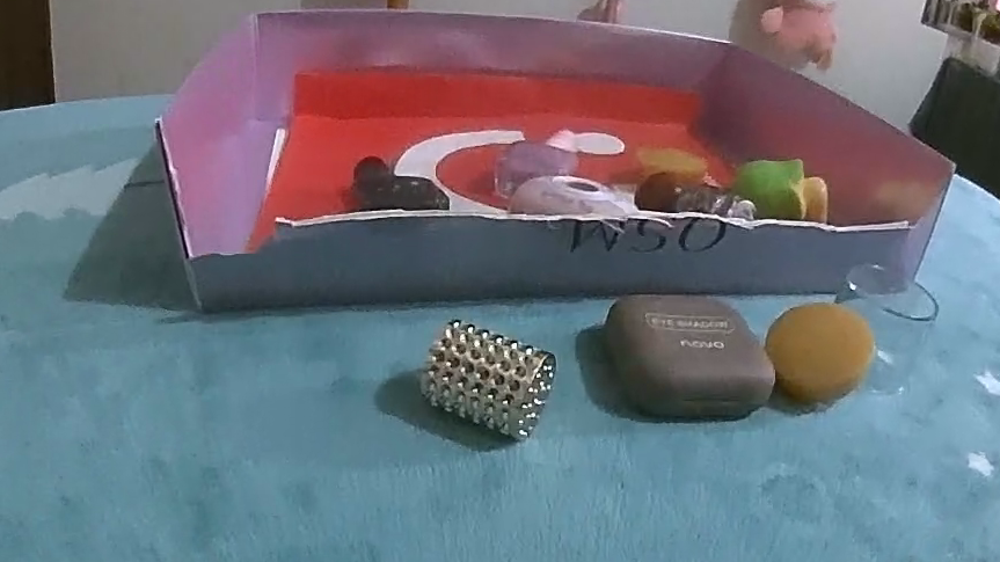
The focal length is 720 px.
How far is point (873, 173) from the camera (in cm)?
33.0
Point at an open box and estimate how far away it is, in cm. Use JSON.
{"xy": [550, 254], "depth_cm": 23.8}
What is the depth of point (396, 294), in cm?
23.7
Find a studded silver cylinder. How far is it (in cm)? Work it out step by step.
Position in the image: (489, 379)
Edge pixels: (428, 357), (546, 401)
Span in pixels = √((546 - 428)² + (401 - 357)²) = 126 px
Real span ≈ 3.4 cm
Distance from the camera = focal length × real span / span in pixels = 720 × 3.4 / 126 = 19.4 cm
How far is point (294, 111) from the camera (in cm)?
38.0
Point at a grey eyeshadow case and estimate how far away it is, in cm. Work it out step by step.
Position in the image: (690, 358)
Edge pixels: (605, 358), (768, 358)
Span in pixels = 768 - 605 = 163 px
Real span ≈ 5.2 cm
Distance from the camera = focal length × real span / span in pixels = 720 × 5.2 / 163 = 23.0 cm
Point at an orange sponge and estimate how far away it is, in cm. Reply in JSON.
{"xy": [819, 352], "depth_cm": 22.5}
